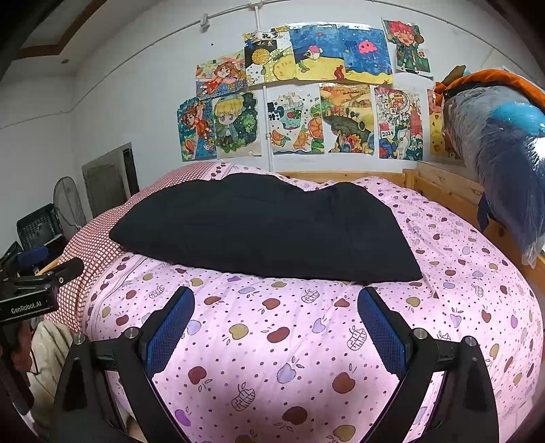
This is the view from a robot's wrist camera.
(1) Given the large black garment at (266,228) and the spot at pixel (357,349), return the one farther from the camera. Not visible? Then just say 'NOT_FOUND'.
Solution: the large black garment at (266,228)
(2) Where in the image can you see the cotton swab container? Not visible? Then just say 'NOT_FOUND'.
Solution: NOT_FOUND
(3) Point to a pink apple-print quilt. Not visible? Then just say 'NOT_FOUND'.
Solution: (273,341)
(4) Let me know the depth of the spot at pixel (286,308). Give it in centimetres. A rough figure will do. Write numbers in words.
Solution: twenty centimetres
